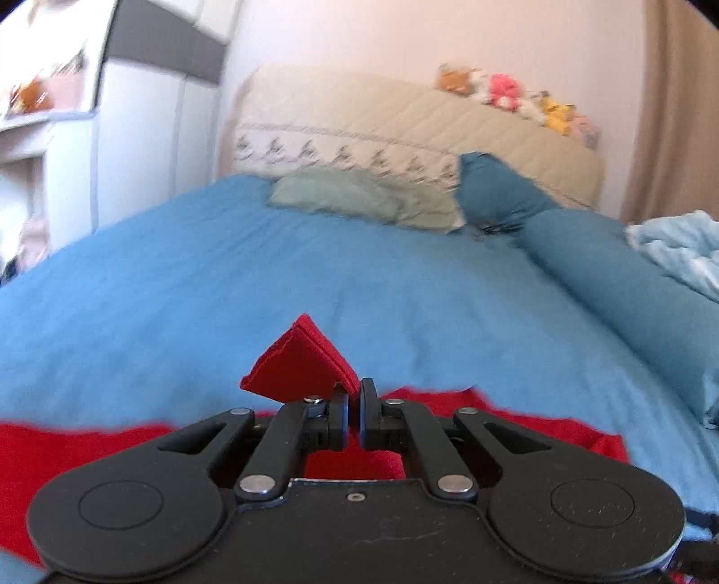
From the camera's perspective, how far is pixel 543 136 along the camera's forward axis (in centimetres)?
118.5

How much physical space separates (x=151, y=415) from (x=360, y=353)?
244 millimetres

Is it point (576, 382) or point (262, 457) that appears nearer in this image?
point (262, 457)

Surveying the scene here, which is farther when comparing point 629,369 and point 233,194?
point 233,194

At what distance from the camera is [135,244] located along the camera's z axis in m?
0.542

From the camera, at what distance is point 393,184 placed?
3.479ft

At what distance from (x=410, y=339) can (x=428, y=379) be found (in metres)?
0.084

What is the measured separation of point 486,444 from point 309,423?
0.175 feet

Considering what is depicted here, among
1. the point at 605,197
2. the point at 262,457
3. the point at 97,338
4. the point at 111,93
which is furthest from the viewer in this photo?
the point at 605,197

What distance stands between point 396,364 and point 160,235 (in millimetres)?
554

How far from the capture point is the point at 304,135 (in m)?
1.246

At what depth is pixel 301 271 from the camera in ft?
1.907

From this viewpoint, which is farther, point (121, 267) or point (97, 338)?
point (121, 267)

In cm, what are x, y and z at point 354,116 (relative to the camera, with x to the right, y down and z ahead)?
(-0.7, -79.5, 120.4)

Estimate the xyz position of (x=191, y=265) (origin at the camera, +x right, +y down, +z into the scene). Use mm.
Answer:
(-282, -77, 519)

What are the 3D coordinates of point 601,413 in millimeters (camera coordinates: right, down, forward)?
(331, 139, 345)

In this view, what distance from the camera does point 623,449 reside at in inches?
10.66

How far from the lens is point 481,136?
1.194m

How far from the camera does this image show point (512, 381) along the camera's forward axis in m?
0.391

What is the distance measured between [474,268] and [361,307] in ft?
1.281

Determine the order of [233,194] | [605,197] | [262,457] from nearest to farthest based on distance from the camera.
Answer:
[262,457] → [233,194] → [605,197]

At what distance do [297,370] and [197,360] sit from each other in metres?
0.229

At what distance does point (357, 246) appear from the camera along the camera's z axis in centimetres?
76.5
